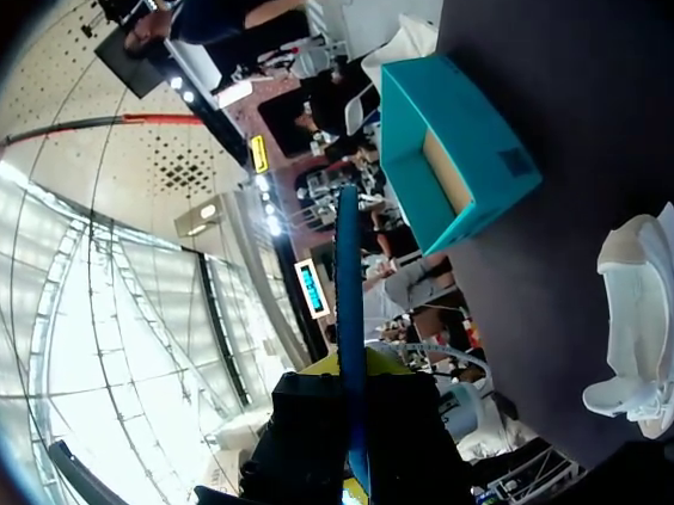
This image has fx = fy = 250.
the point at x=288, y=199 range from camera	651.9 cm
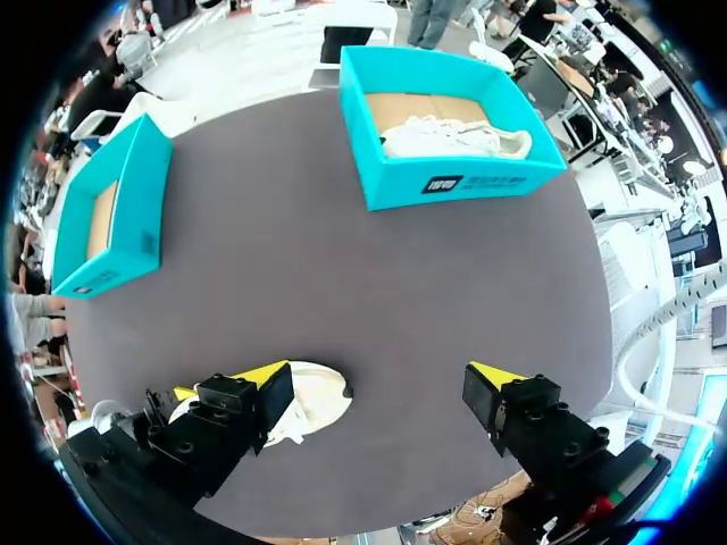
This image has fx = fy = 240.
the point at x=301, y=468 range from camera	30.4 cm
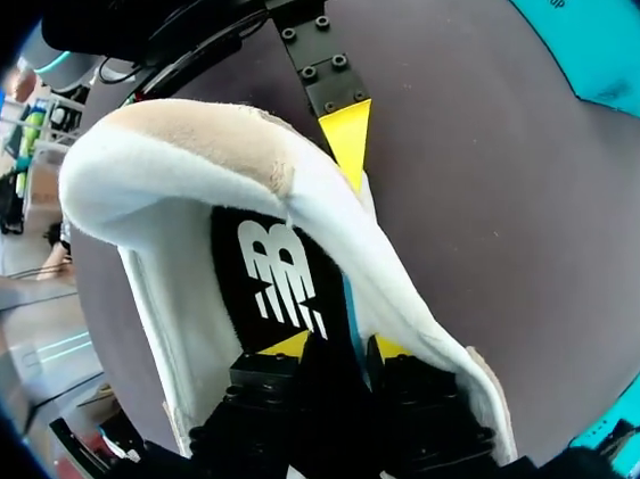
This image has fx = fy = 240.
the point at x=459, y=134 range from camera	11.7 cm
